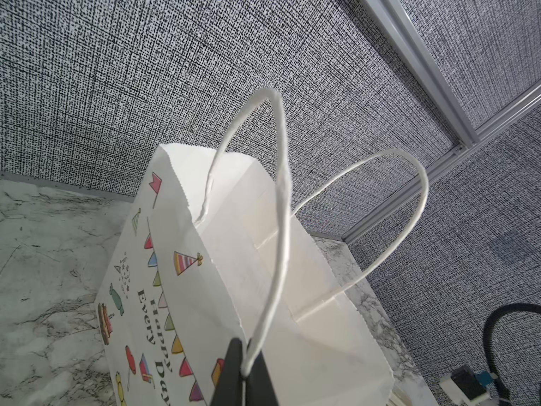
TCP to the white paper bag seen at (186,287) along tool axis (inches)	2.1
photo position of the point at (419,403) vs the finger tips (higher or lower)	lower
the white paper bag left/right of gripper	left
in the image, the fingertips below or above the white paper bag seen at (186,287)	below
